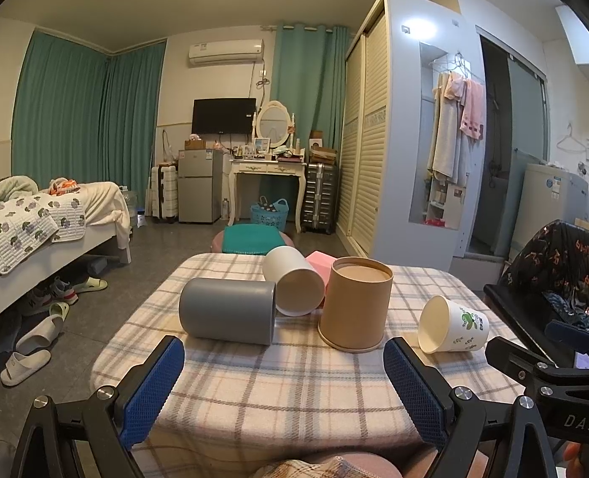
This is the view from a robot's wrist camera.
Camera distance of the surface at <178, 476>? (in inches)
That's 6.4 inches.

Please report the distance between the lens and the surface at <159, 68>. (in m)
About 2.538 metres.

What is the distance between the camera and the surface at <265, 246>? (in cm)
About 73.5 centimetres from the camera.

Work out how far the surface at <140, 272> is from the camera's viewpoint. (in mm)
Maybe 1498 millimetres.

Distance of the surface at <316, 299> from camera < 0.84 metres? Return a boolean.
true

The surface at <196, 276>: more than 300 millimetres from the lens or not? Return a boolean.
true

